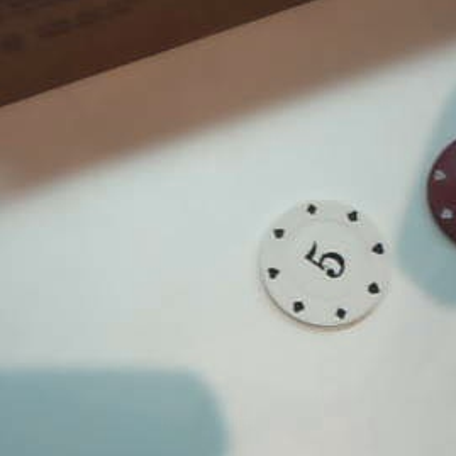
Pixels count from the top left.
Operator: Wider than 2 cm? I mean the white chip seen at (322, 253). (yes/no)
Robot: Yes.
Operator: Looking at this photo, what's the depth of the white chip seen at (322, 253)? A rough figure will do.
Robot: Its depth is about 23 cm.
